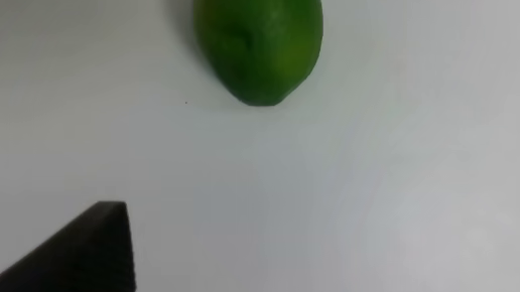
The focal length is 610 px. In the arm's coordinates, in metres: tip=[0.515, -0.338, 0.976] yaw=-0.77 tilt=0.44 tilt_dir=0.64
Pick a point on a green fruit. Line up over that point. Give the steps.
Green fruit: pixel (258, 8)
Spot straight below the gripper: (284, 156)
Gap right in the picture ≈ -0.015 m
Gap up in the picture ≈ 0.074 m
Picture right, in the arm's axes = (cos(yaw), sin(yaw)) = (cos(-0.77), sin(-0.77)) = (0.718, -0.696)
Picture up, in the arm's axes = (-sin(yaw), cos(yaw)) = (0.696, 0.718)
Move = gap right × picture right + gap up × picture up = -0.015 × (0.718, -0.696) + 0.074 × (0.696, 0.718) = (0.041, 0.064) m
New position = tip + move = (0.515, -0.338) + (0.041, 0.064) = (0.556, -0.274) m
Distance to move = √(0.041² + 0.064²) = 0.076 m
Lined up before moving (within 0.02 m)? 0.076 ≥ 0.02, so no
